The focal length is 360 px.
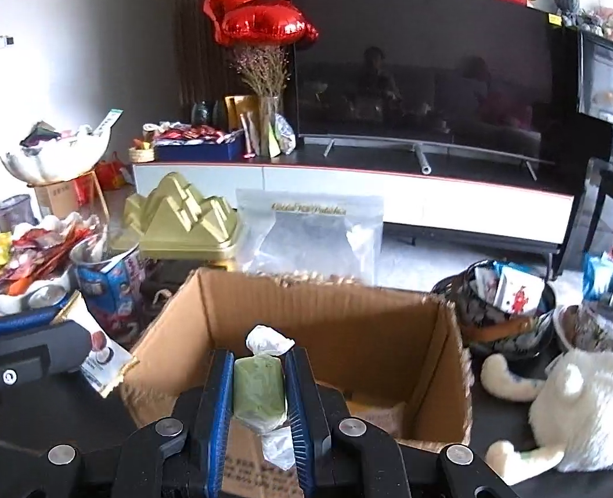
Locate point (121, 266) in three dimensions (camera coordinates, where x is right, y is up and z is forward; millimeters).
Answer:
(-224, -21, 396)

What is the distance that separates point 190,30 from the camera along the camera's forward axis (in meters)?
1.542

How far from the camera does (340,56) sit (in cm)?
140.9

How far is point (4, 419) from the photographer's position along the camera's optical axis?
29.3 cm

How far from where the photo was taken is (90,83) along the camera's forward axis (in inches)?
90.24

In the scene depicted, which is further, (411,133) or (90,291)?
(411,133)

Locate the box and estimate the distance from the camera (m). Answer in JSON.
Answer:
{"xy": [370, 328], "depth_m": 0.323}

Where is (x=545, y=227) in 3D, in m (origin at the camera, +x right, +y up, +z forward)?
(1.016, 0.099, 1.263)

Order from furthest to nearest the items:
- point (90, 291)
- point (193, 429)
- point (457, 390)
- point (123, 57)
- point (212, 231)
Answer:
point (123, 57) > point (212, 231) > point (90, 291) > point (457, 390) > point (193, 429)

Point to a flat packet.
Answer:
(106, 363)

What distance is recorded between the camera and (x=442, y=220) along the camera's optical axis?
53.57 inches

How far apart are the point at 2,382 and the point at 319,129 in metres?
1.638

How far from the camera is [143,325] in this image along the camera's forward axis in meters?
0.444

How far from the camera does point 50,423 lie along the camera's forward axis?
0.308m

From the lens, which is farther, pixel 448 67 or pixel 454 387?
pixel 448 67

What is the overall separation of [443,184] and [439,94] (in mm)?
454

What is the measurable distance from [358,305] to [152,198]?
0.357 meters

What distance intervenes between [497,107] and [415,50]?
1.456 feet

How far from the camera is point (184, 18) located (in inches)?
59.44
